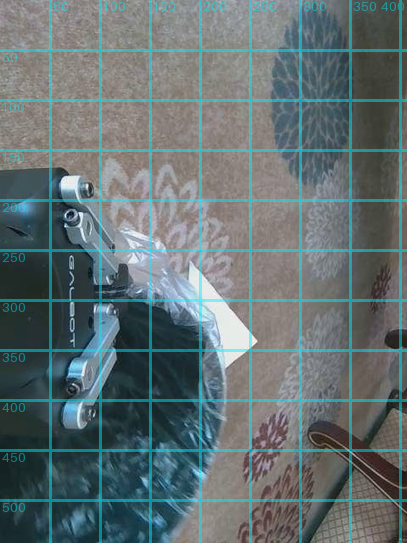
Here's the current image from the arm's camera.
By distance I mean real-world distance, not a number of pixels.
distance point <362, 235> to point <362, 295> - 24.4 centimetres
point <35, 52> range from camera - 37.5 centimetres
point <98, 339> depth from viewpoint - 14.9 centimetres
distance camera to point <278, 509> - 112.2 centimetres
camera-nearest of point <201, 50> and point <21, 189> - point <21, 189>
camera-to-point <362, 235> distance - 111.4 centimetres
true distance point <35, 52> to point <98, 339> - 38.6 centimetres
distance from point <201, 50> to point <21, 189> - 52.1 centimetres
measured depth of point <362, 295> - 122.8 centimetres
